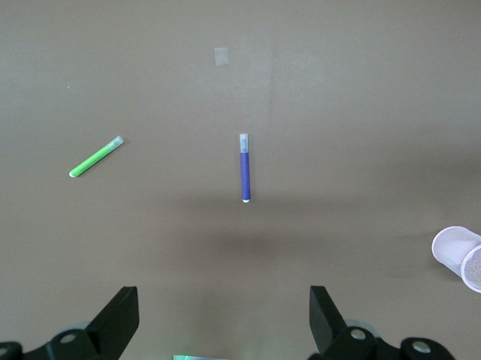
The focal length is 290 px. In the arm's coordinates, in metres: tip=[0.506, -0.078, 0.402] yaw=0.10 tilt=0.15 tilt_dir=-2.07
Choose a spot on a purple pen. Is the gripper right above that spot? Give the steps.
Purple pen: pixel (244, 167)
Spot straight below the gripper: (255, 170)
Gap right in the image ≈ -0.020 m
Gap up in the image ≈ 0.008 m
Image right, in the arm's axes = (cos(yaw), sin(yaw)) = (cos(0.10), sin(0.10)) = (0.995, 0.100)
Image up, in the arm's axes = (-sin(yaw), cos(yaw)) = (-0.100, 0.995)
Move = gap right * image right + gap up * image up = -0.020 * (0.995, 0.100) + 0.008 * (-0.100, 0.995) = (-0.021, 0.006) m
New position = tip + move = (0.506, -0.078) + (-0.021, 0.006) = (0.485, -0.072) m
Distance to move = sqrt((-0.021)^2 + 0.006^2) = 0.022 m
Lined up (within 0.02 m)? 0.022 >= 0.02, so no
